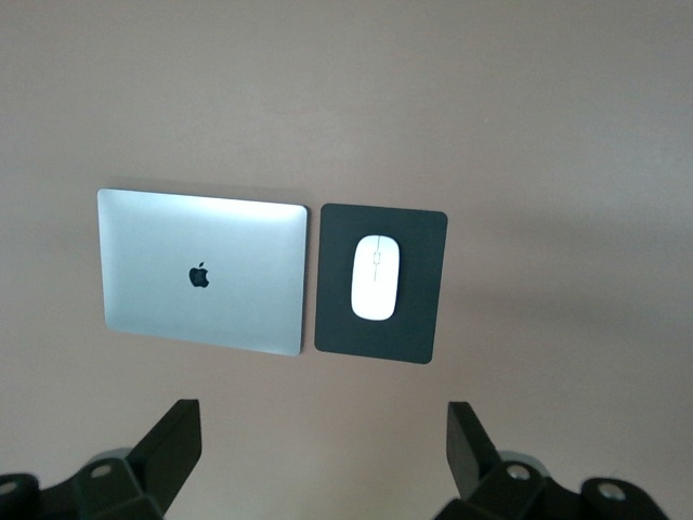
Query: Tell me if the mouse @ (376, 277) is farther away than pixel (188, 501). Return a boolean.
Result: False
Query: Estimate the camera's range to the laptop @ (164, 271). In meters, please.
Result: Depth: 0.59m.
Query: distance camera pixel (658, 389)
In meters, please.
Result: It's about 0.54m away.
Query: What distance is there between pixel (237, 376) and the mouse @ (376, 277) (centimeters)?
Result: Somewhere around 26cm.
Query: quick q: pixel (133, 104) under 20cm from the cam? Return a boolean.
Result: False
